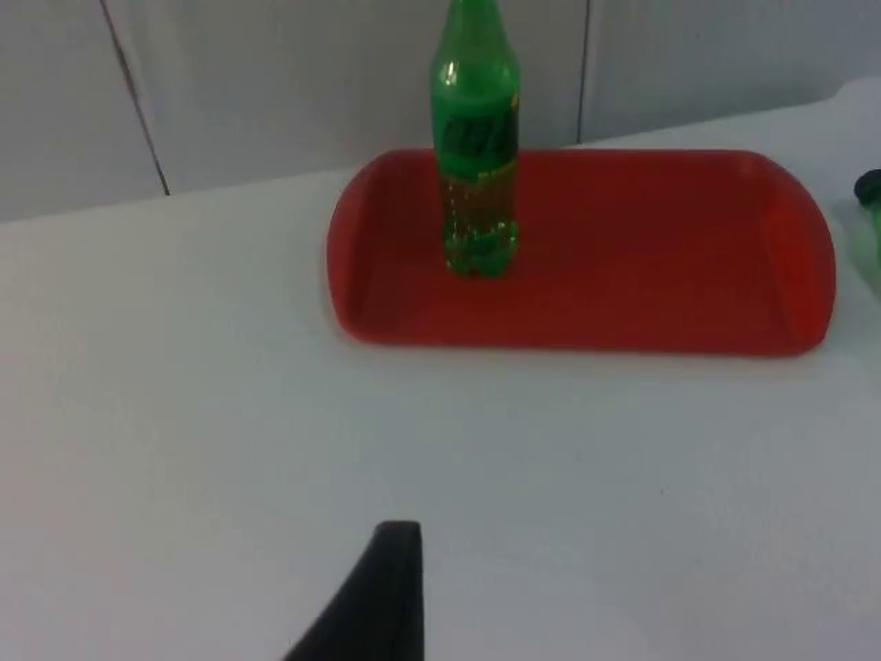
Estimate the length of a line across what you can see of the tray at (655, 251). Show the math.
Physical size ≈ 38.1 cm
Opposite edges: (328, 240), (833, 256)
Apparent size = √((833 - 328)² + (256 - 240)²) = 505 px
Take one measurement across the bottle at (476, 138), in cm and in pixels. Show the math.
Physical size ≈ 5.8 cm
Opposite edges: (434, 138), (518, 138)
Apparent size = 518 - 434 = 84 px
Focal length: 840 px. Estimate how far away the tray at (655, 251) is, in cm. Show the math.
Depth = focal length · physical size / apparent size = 840 · 38.1 / 505 = 63.4 cm
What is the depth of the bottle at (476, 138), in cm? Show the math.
Depth = focal length · physical size / apparent size = 840 · 5.8 / 84 = 58.0 cm
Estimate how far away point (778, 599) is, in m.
0.461
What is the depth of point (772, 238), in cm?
67.1
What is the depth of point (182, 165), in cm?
74.8
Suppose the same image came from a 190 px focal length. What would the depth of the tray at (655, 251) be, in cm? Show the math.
Depth = focal length · physical size / apparent size = 190 · 38.1 / 505 = 14.3 cm
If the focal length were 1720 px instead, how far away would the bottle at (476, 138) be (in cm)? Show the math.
Depth = focal length · physical size / apparent size = 1720 · 5.8 / 84 = 118.8 cm
